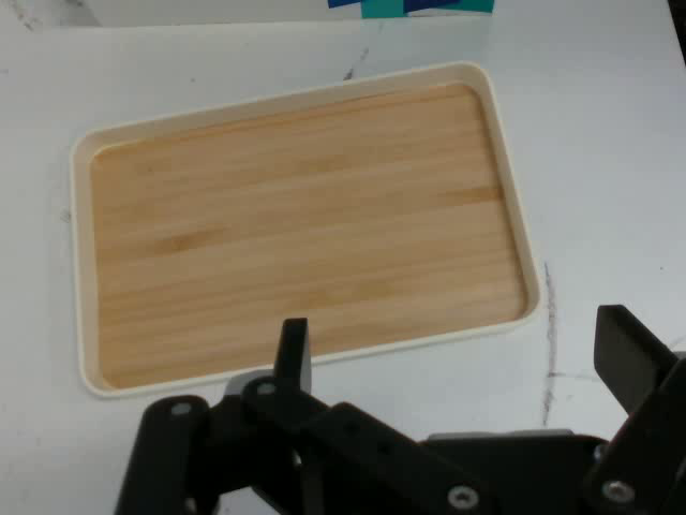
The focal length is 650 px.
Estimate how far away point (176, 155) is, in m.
0.466
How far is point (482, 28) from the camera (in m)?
0.481
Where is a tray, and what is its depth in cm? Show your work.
Pixel: (299, 231)
Edges: (78, 272), (513, 188)
Size in pixels = √((513 − 78)² + (272 − 188)²) = 443 px
Real size ≈ 29.8 cm
Distance = focal length × real size / size in pixels = 650 × 29.8 / 443 = 43.7 cm
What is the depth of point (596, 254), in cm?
42.9
